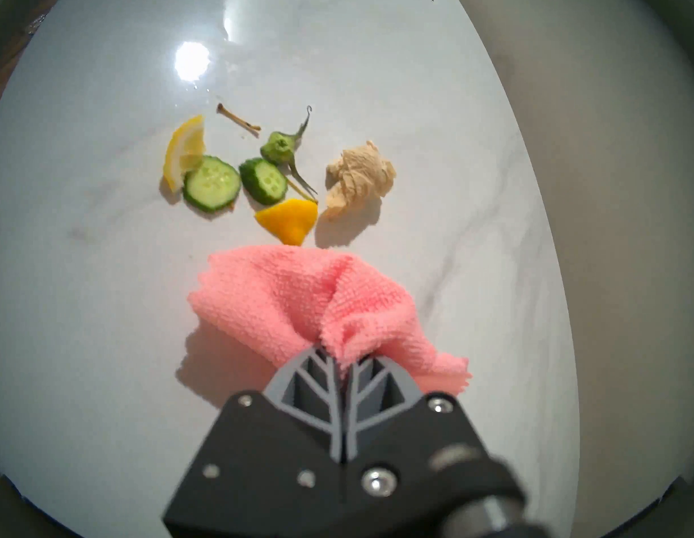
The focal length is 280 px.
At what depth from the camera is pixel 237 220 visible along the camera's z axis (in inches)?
5.69

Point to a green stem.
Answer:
(281,148)

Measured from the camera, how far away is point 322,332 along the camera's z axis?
10.5 cm

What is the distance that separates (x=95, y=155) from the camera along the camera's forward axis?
0.343 ft

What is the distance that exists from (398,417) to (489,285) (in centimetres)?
29.8

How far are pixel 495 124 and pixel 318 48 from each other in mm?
424

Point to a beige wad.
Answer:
[360,175]

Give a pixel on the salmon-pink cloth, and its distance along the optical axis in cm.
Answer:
[303, 297], 11.6 cm

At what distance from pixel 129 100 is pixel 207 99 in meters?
0.043

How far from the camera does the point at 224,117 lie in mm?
150

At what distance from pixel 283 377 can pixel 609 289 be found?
885 mm

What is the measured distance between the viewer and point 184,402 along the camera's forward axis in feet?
0.367

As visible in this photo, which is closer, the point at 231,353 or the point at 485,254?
the point at 231,353

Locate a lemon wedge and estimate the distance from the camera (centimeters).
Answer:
[184, 149], 12.0 centimeters

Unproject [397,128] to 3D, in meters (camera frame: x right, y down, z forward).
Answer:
(0.049, -0.138, 0.262)

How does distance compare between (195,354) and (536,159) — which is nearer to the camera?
(195,354)

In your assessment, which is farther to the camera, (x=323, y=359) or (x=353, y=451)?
(x=323, y=359)

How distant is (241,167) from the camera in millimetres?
148

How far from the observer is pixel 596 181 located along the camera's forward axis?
60.9cm

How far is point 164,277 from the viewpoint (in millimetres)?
117

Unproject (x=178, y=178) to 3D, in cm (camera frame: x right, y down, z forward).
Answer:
(-8.0, -4.3, 12.3)
